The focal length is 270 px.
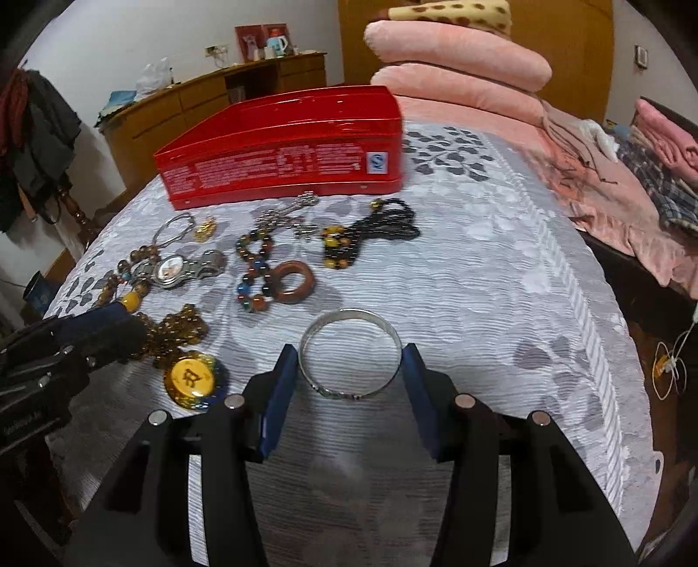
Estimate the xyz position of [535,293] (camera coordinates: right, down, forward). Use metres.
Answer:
(0.120, 0.004, 0.144)

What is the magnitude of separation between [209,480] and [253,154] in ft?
0.728

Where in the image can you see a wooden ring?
(288, 280)

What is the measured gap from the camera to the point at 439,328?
0.135 m

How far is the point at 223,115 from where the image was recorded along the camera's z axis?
0.307 meters

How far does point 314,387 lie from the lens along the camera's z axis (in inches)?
4.64

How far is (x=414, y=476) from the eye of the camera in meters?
0.088

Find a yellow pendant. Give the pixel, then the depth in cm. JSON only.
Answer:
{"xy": [190, 378], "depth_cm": 11.4}

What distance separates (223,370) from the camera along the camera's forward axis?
0.124 metres

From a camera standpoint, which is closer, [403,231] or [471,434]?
[471,434]

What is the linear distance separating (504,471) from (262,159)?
0.261m

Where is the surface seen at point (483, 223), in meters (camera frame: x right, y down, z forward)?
(0.106, -0.050, 0.191)

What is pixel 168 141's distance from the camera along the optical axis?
3.718 ft

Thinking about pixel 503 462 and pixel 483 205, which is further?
pixel 483 205

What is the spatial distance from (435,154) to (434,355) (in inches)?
9.94

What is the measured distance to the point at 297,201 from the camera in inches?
8.58

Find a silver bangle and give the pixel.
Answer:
(349,350)

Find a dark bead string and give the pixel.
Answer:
[375,231]

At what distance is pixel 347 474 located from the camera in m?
0.091

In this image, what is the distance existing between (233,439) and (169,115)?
1.751 metres

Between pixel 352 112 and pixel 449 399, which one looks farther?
pixel 352 112
